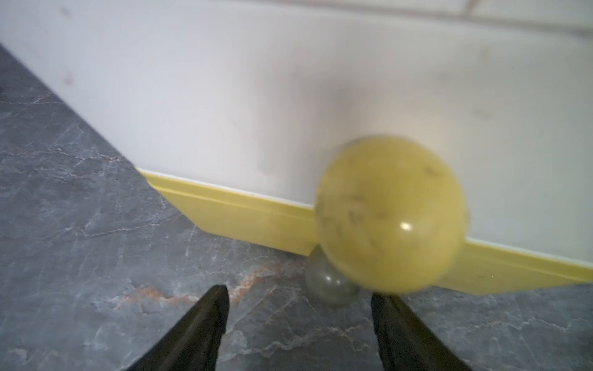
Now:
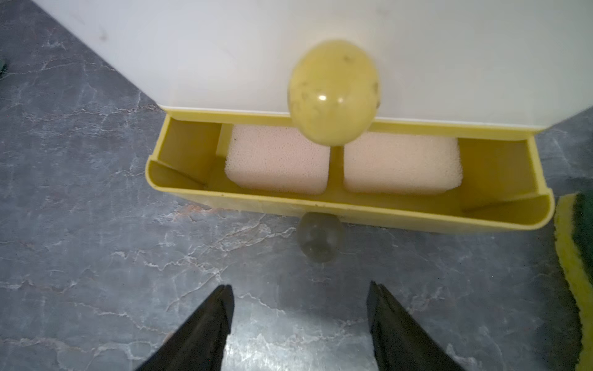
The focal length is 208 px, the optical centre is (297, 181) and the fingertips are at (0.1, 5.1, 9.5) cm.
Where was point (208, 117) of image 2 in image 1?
[195, 190]
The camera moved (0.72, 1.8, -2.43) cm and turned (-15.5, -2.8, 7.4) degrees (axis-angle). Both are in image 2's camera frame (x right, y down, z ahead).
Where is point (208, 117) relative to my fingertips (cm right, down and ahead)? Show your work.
In image 1: (195, 190)
Lens distortion: small, but non-square pixels can throw off triangulation
Depth ≈ 11.0 cm
Right of the camera ≈ -4.7 cm
Down from the camera ≈ -3.2 cm
From the fingertips = (right, down, depth) − fingertips = (-4.7, -3.2, 11.0) − (0.1, 5.1, 9.5) = (-4.8, -8.3, 1.5) cm
Between the fingers? no
